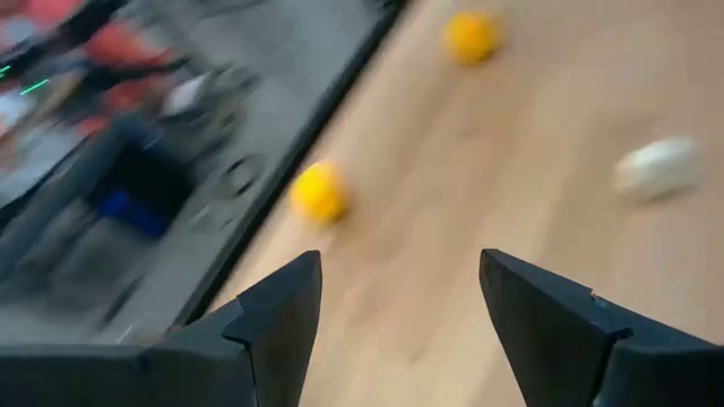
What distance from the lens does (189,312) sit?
0.409 metres

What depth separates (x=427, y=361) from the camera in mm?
270

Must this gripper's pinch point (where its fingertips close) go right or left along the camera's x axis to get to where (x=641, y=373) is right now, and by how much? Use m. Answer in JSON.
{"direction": "right", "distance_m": 0.030}

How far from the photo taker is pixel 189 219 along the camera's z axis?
2243 mm

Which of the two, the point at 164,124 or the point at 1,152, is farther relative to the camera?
the point at 164,124

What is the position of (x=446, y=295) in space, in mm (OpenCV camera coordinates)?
(64, 70, 290)

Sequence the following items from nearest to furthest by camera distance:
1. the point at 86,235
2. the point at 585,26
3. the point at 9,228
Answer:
the point at 585,26 < the point at 9,228 < the point at 86,235

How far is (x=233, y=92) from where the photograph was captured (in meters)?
2.917

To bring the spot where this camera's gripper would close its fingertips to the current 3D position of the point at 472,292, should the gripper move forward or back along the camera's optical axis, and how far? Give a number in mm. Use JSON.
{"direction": "forward", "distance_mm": 172}

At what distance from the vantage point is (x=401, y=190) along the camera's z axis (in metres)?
0.370

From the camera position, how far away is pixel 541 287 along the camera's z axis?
0.257 feet

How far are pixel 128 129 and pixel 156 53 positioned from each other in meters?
0.811

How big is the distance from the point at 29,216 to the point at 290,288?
272.5 centimetres

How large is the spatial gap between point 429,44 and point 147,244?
2398mm

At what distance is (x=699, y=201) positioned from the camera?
239 millimetres

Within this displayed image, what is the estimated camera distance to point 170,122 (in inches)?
106.50

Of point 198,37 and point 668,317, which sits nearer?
point 668,317

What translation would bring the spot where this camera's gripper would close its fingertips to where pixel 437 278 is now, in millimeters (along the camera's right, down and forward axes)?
(49, 40, 192)

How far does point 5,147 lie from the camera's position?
2117mm

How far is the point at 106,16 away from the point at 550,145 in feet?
10.374

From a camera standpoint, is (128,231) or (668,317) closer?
(668,317)

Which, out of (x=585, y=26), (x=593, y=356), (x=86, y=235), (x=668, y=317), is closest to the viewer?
(x=593, y=356)

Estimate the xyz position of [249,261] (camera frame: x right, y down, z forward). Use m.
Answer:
(-0.134, 0.063, 0.425)

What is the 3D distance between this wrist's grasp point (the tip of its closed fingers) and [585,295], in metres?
0.049

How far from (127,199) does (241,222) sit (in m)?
2.151

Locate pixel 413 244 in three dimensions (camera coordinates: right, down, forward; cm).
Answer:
(4.4, 3.4, 33.0)

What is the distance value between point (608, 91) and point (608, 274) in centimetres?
16.9
